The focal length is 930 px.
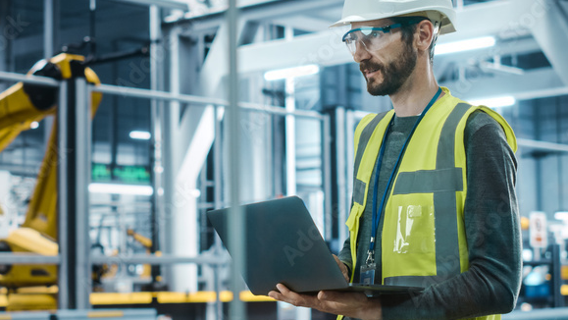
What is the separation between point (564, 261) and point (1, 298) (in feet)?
23.2

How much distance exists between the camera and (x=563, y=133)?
27.5 metres

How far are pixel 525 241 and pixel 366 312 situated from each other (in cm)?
1250

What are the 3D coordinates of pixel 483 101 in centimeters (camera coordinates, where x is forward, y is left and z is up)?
(1430, -300, 88)

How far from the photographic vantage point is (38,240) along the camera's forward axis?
7.52 metres

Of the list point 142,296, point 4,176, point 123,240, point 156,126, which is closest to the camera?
point 4,176

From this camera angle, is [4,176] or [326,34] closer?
[4,176]

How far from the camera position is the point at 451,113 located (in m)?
1.88

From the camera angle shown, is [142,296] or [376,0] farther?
[142,296]

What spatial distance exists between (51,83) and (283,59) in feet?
11.1

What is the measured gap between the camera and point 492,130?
5.99 ft

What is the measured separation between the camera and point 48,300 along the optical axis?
24.5ft

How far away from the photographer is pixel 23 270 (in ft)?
24.5

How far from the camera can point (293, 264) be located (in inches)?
69.8

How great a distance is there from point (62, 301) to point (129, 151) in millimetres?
20099

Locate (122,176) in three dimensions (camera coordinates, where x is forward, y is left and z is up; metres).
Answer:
(21.01, 3.67, -0.37)

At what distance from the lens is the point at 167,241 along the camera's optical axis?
989 cm

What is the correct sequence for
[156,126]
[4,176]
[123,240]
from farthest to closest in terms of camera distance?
[123,240]
[156,126]
[4,176]

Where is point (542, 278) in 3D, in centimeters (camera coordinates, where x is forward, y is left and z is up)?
(1248, -339, -156)

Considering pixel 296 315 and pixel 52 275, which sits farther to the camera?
pixel 296 315

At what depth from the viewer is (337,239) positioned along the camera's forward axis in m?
10.1

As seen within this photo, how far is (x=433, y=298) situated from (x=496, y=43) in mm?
10691

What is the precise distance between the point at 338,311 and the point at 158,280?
866cm
